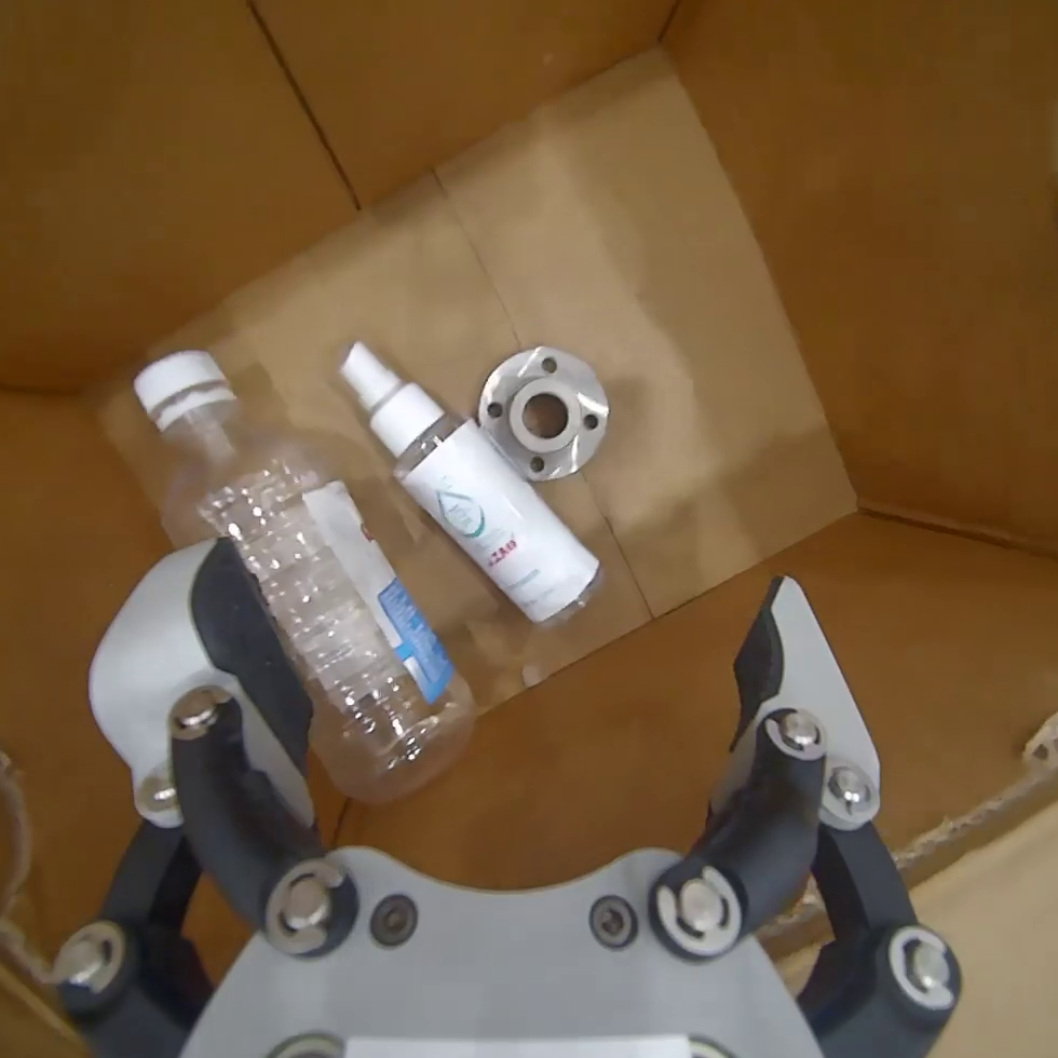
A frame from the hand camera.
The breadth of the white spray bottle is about 4 cm.
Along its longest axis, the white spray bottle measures 14 cm.
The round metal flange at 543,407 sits 23 cm from the camera.
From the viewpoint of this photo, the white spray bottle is 20 cm away.
